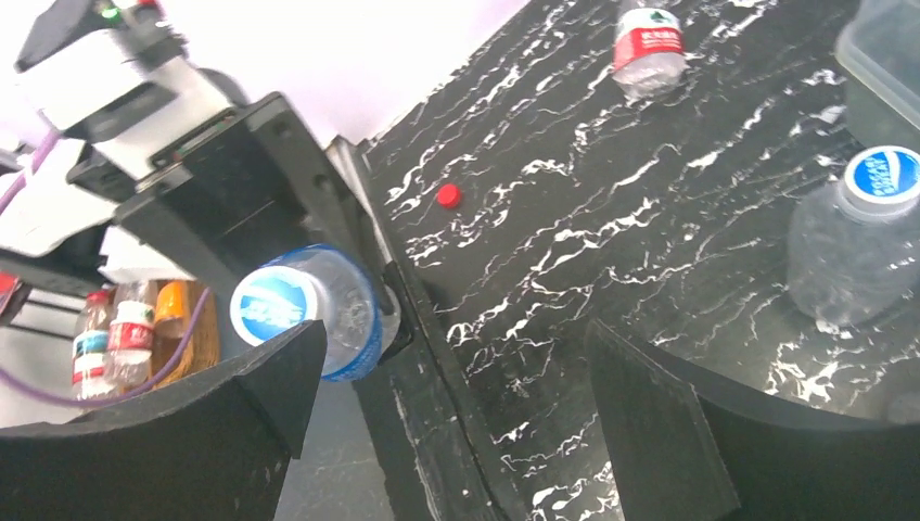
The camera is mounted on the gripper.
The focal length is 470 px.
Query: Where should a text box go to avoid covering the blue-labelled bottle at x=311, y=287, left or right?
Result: Right
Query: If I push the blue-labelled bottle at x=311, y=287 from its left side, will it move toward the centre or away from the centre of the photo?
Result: Toward the centre
